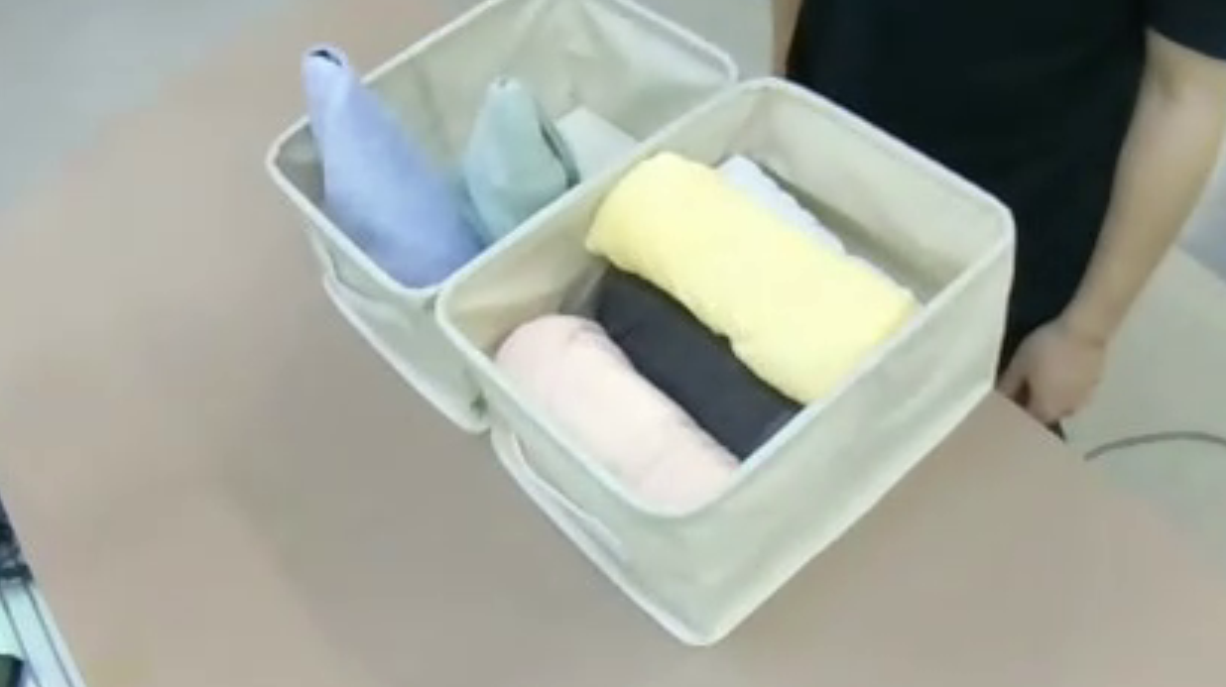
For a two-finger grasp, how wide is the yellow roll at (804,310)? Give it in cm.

Close to 7.3 centimetres.

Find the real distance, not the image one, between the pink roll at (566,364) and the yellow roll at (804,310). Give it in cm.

roughly 15.3 centimetres

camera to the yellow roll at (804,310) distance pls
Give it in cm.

57.7 centimetres.

